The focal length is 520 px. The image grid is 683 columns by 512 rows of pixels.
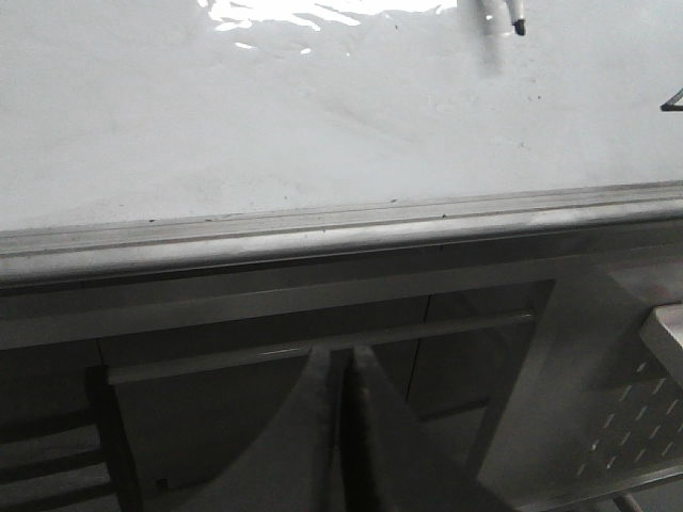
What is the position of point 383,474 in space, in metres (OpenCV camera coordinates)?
(0.005, 0.031, 0.069)

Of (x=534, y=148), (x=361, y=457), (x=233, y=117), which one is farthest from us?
(x=534, y=148)

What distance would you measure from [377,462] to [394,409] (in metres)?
0.015

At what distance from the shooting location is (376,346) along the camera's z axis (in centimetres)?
31.3

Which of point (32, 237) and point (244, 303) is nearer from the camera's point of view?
point (32, 237)

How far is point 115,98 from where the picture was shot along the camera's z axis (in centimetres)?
21.4

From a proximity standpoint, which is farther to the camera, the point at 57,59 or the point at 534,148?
the point at 534,148

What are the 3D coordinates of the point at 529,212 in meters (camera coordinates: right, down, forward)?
(0.091, -0.011, 0.255)

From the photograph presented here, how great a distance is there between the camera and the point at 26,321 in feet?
0.661

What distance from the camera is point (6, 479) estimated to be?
29.5 centimetres

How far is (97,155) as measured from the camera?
210 mm

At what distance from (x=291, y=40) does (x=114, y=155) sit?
9.1 centimetres

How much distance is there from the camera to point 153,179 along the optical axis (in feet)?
0.705

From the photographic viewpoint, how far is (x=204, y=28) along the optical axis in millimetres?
225

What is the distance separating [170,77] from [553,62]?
0.186m

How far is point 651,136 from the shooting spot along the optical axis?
11.22 inches

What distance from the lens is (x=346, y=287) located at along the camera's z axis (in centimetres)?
24.7

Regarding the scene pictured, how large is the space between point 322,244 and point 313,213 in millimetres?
15

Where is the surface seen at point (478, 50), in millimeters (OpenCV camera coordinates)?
(67, -90, 258)

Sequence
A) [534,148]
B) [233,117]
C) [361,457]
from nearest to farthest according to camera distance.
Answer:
[361,457] → [233,117] → [534,148]

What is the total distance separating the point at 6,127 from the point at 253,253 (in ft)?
0.343

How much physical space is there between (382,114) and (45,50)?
0.461ft

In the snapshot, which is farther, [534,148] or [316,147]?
[534,148]
